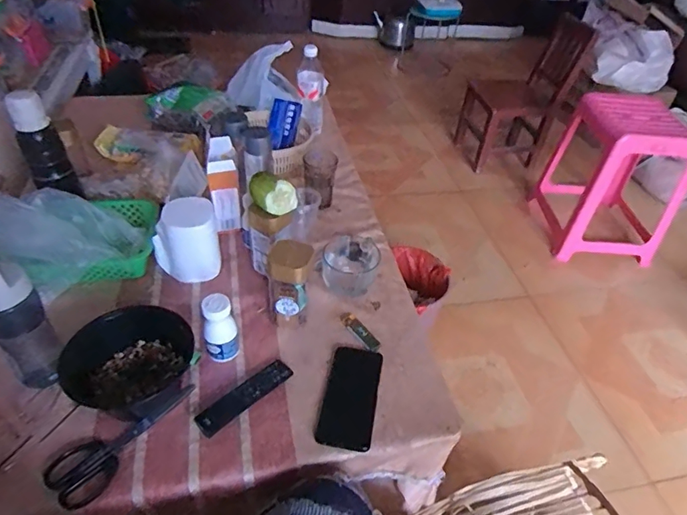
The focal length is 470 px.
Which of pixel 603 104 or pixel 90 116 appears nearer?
pixel 90 116

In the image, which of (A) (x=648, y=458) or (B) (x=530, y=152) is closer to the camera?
(A) (x=648, y=458)

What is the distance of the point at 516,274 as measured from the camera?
1.579m

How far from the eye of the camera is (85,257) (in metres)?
0.767

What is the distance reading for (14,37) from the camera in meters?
1.225

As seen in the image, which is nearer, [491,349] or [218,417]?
[218,417]

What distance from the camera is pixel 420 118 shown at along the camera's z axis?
239.2 centimetres

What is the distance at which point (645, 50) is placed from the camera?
1947 mm

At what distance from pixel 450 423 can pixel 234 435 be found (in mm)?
301

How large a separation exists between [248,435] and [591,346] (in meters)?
1.126

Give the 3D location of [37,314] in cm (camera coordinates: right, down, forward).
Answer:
(-39.6, 7.4, 61.9)

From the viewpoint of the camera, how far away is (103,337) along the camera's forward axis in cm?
69.3

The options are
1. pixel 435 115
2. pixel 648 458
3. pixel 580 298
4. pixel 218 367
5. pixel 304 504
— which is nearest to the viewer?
pixel 304 504

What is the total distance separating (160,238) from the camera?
82.9cm

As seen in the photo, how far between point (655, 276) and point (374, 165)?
3.567 ft

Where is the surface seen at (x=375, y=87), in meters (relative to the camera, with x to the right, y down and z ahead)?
(0.185, -0.981, 2.733)

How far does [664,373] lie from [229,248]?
4.029 feet

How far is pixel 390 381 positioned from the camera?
0.716 m

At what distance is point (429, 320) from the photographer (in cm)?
110.6

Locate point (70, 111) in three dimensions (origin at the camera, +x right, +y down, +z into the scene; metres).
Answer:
(-0.691, -0.369, 1.214)

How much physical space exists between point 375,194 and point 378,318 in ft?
3.582

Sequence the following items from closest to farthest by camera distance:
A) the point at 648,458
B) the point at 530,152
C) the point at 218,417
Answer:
the point at 218,417, the point at 648,458, the point at 530,152

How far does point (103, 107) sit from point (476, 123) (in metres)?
1.513
